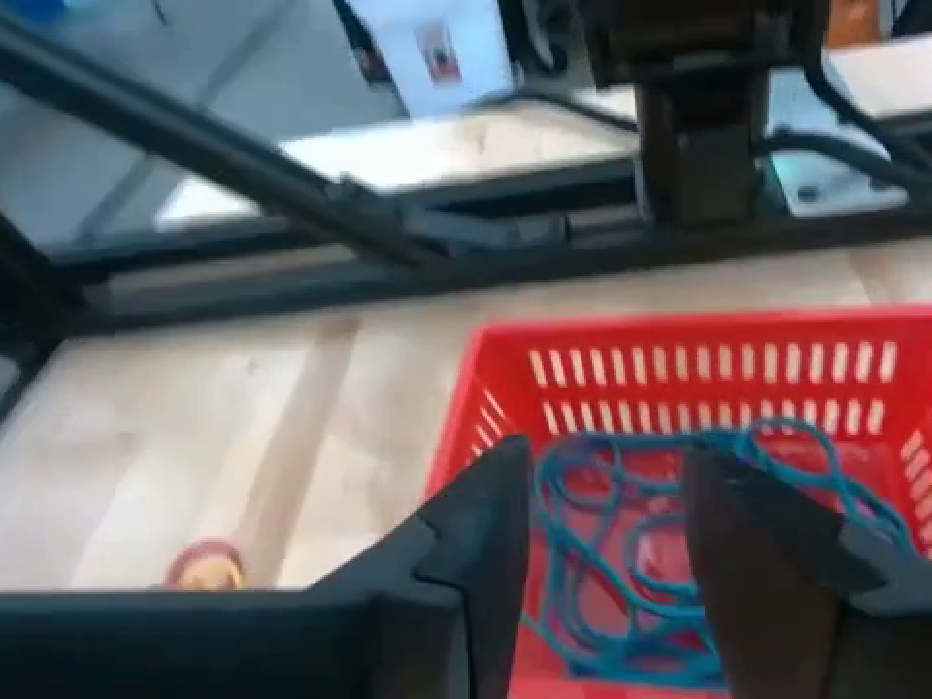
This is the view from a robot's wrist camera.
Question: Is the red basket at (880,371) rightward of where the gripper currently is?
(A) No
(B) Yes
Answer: (B) Yes

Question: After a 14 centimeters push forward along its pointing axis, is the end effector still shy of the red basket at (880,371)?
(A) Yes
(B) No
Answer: (B) No

